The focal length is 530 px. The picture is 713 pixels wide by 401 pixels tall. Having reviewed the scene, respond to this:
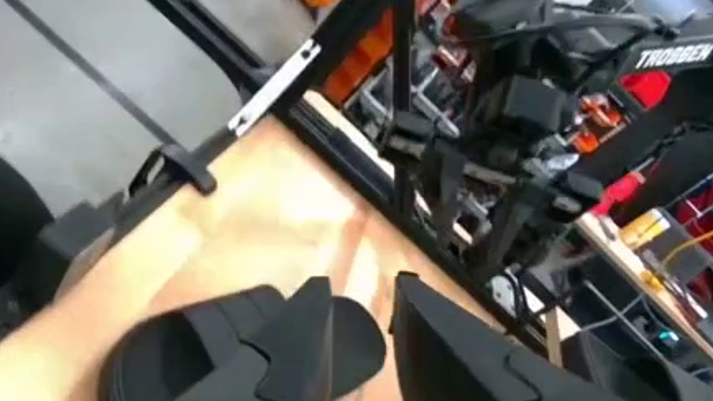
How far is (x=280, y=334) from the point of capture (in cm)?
7.6

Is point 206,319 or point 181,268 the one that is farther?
point 181,268

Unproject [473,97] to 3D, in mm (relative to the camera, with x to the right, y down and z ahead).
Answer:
(100, -89, 473)

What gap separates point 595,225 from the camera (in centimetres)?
230.8

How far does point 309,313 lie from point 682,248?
9.847ft

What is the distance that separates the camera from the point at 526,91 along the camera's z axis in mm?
413

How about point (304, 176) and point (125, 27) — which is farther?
point (125, 27)

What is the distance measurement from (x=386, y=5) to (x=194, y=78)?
1826mm

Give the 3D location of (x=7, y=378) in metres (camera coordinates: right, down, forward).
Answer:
(-0.181, 0.093, 0.257)

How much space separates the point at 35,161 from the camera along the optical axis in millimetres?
1379

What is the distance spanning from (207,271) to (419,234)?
1.205ft

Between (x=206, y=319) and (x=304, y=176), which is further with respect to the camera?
(x=304, y=176)

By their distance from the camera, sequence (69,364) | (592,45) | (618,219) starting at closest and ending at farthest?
(69,364), (592,45), (618,219)

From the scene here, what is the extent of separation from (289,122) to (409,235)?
0.218 m

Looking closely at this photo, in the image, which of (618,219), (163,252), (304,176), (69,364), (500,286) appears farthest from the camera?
(618,219)

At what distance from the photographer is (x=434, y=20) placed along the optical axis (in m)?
2.173

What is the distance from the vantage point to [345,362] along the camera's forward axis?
1.357 ft

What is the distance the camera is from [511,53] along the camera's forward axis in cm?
44.0

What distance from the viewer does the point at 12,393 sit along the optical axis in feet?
0.832

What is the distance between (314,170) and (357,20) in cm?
18.2

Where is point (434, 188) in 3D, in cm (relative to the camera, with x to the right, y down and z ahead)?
(6.3, -1.0, 44.9)

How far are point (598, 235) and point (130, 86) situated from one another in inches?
76.30

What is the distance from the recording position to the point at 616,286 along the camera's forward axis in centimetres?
272.3
